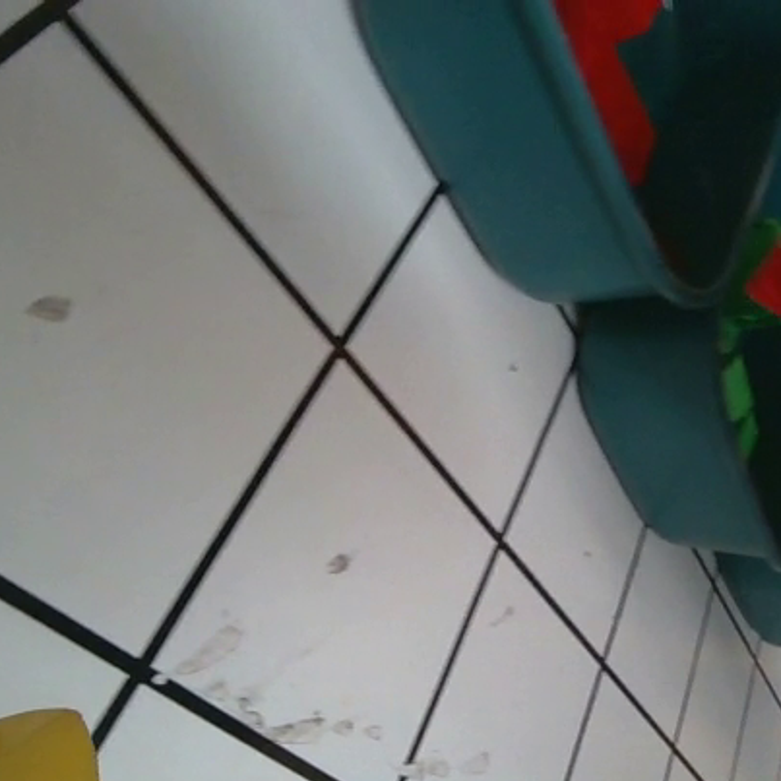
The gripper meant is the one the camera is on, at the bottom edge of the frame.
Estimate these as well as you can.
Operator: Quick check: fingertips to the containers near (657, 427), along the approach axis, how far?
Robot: ~21.0 centimeters
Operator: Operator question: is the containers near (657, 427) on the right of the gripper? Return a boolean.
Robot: True
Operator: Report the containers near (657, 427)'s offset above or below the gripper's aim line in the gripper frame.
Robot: Down 4.7 centimeters
